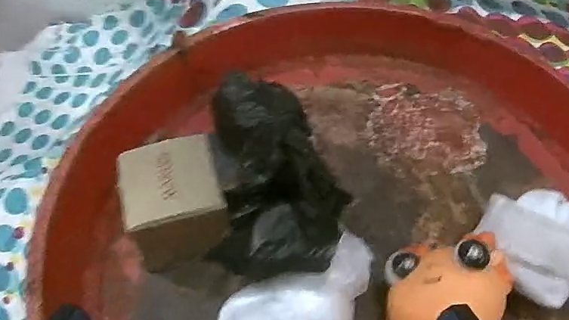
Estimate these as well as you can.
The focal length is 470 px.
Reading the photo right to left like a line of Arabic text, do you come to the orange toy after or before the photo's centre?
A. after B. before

B

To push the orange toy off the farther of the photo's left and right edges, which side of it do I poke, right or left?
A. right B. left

A

